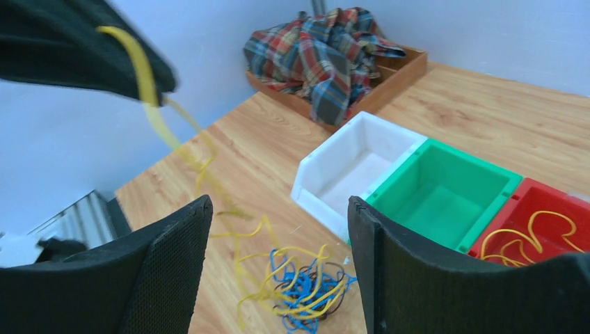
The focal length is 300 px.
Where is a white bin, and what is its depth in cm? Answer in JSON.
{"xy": [347, 167], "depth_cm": 51.8}
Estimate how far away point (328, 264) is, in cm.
41.5
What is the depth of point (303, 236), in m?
0.456
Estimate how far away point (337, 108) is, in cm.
52.1
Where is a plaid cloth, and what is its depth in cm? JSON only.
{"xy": [310, 56], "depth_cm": 53.8}
